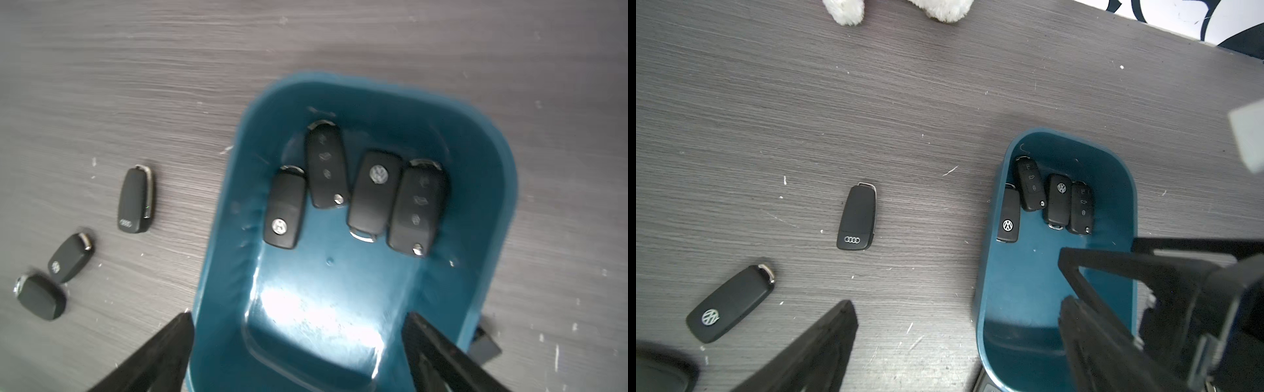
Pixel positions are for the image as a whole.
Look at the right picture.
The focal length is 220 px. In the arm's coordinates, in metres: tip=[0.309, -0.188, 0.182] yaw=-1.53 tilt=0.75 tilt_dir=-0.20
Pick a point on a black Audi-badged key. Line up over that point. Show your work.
Black Audi-badged key: at (857, 218)
Going straight down, the gripper lands at: (922, 273)
Gap right in the picture ≈ -0.073 m
Gap up in the picture ≈ 0.056 m
Picture right, in the arm's axes = (cos(yaw), sin(yaw)) = (cos(-1.53), sin(-1.53)) = (0.041, -0.999)
Picture up, in the arm's axes = (-sin(yaw), cos(yaw)) = (0.999, 0.041)
Move = gap right × picture right + gap up × picture up = -0.073 × (0.041, -0.999) + 0.056 × (0.999, 0.041) = (0.053, 0.075) m
Goal = tip + move = (0.309, -0.188) + (0.053, 0.075) = (0.362, -0.113) m
Length of the move = √(0.053² + 0.075²) = 0.092 m
Already lined up (within 0.02 m)? 0.092 ≥ 0.02, so no
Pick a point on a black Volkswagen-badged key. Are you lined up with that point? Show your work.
Black Volkswagen-badged key: at (731, 302)
Going straight down, the gripper lands at: (922, 273)
Gap right in the picture ≈ -0.175 m
Gap up in the picture ≈ -0.019 m
Picture right, in the arm's axes = (cos(yaw), sin(yaw)) = (cos(-1.53), sin(-1.53)) = (0.041, -0.999)
Picture up, in the arm's axes = (-sin(yaw), cos(yaw)) = (0.999, 0.041)
Move = gap right × picture right + gap up × picture up = -0.175 × (0.041, -0.999) + (-0.019) × (0.999, 0.041) = (-0.026, 0.174) m
Goal = tip + move = (0.309, -0.188) + (-0.026, 0.174) = (0.283, -0.014) m
Length of the move = √((-0.026)² + 0.174²) = 0.176 m
Lined up (within 0.02 m)? 0.176 ≥ 0.02, so no
